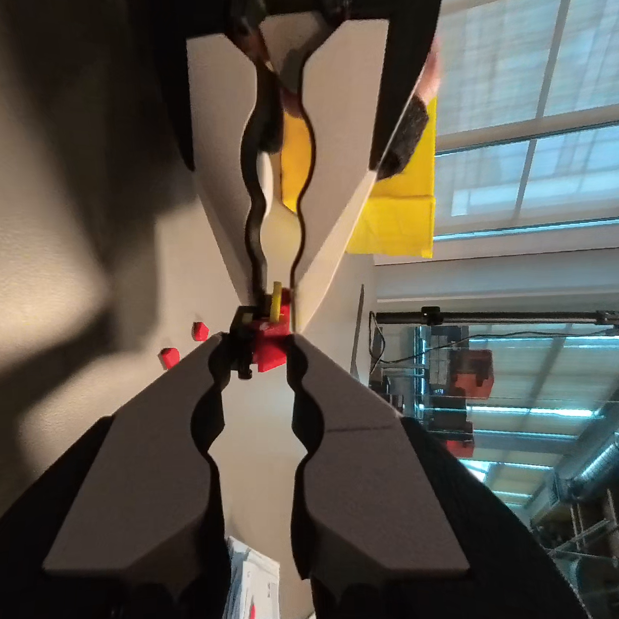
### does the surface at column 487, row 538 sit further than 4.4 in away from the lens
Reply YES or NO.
NO

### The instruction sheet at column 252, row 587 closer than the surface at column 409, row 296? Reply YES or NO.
YES

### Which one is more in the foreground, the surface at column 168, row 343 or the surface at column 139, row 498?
The surface at column 139, row 498 is nearer the lens.

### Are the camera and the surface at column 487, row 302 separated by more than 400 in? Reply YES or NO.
NO

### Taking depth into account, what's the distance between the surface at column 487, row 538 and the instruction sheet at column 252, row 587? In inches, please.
About 8 in.

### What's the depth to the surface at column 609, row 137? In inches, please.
Its depth is about 118 in.

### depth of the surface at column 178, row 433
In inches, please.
Roughly 3 in from the viewpoint.

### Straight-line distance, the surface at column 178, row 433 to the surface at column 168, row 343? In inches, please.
It comes to 3 in.

